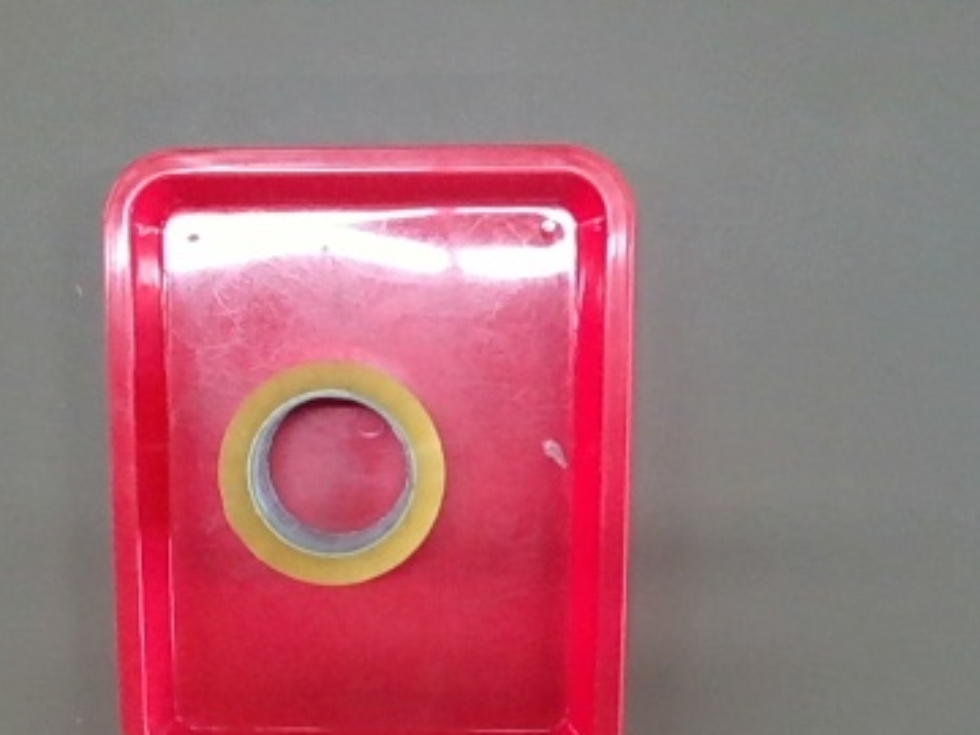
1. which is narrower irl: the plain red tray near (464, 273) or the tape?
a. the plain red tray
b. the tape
b.
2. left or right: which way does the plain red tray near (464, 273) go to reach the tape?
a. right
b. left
b.
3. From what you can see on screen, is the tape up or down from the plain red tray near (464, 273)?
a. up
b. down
b.
